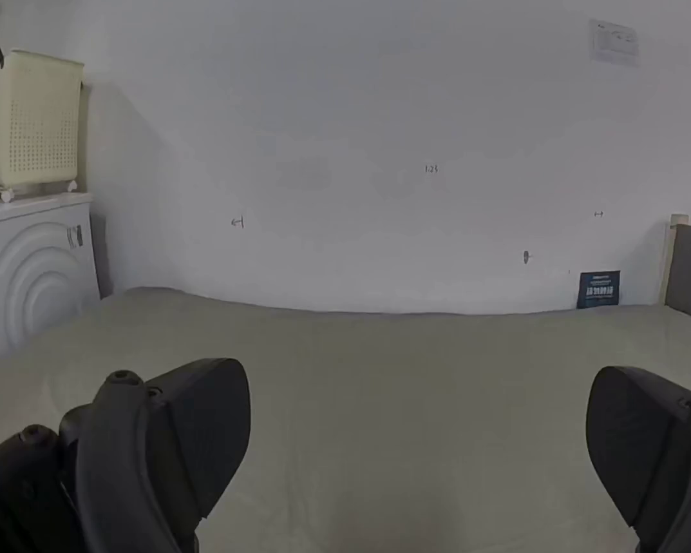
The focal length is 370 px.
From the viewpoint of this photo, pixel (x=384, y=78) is 102 centimetres away.
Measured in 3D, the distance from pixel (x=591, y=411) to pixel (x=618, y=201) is 130 centimetres.
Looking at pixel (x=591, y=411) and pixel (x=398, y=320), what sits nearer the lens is pixel (x=591, y=411).
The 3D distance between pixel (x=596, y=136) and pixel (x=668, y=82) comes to 43 centimetres.
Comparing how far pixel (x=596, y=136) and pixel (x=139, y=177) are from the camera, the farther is pixel (x=139, y=177).
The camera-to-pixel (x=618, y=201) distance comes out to 101 centimetres.
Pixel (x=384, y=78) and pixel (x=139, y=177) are 97 centimetres apart.
